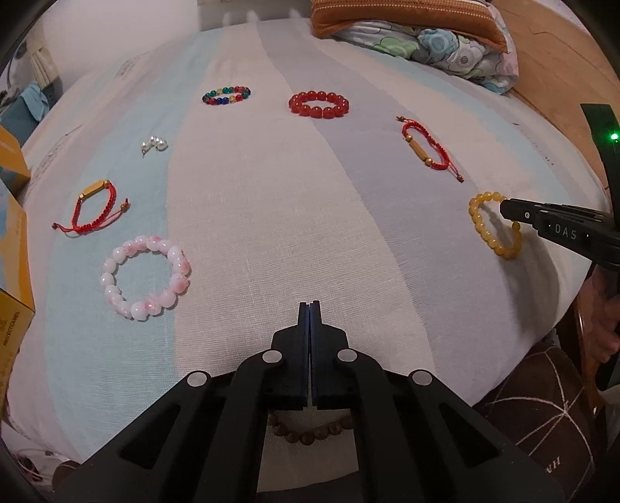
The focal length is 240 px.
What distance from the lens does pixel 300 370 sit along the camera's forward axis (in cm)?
7.3

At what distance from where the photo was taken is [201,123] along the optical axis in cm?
22.8

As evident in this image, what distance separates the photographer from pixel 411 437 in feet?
0.165

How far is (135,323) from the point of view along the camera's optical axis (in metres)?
0.121

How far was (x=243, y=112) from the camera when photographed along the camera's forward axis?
0.242 metres

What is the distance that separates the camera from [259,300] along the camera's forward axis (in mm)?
136

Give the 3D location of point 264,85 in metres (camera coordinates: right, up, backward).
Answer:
(-0.067, 0.259, -0.293)

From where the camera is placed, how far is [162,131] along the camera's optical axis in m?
0.223

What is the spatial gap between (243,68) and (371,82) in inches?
9.93

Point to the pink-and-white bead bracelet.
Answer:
(146, 276)

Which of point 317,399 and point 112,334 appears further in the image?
point 112,334

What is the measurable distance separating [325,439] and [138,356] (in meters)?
0.121

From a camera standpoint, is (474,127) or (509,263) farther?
(474,127)

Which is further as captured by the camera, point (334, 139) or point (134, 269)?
point (334, 139)

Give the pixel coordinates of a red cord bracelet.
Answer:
(93, 210)

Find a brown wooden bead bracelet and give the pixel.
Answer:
(310,435)

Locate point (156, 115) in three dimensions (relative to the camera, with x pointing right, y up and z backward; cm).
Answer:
(-22.3, 20.6, -25.3)

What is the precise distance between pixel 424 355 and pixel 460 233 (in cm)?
10.8

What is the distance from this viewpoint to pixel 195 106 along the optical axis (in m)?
0.257

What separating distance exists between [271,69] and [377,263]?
0.423 metres
